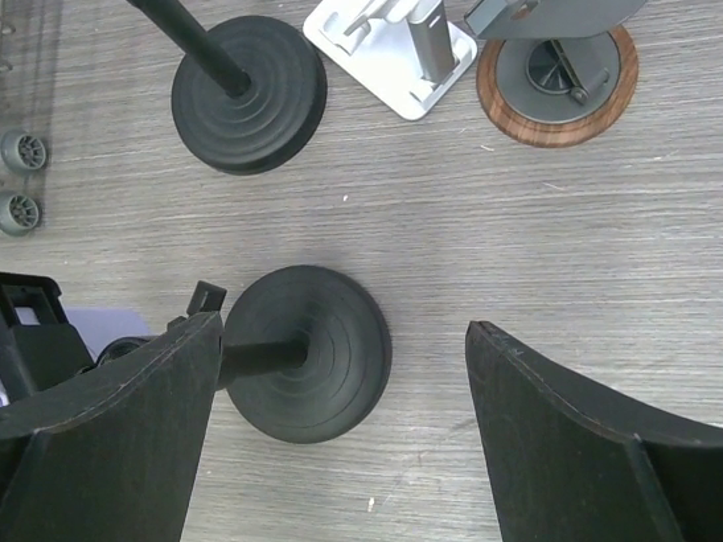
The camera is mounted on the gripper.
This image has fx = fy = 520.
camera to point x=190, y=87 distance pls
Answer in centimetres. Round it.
35 centimetres

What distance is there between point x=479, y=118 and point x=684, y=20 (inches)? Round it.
5 inches

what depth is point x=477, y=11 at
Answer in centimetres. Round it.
27 centimetres

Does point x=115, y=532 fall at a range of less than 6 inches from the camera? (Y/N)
Y

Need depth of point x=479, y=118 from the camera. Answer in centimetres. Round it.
33 centimetres

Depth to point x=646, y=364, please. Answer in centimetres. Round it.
29 centimetres

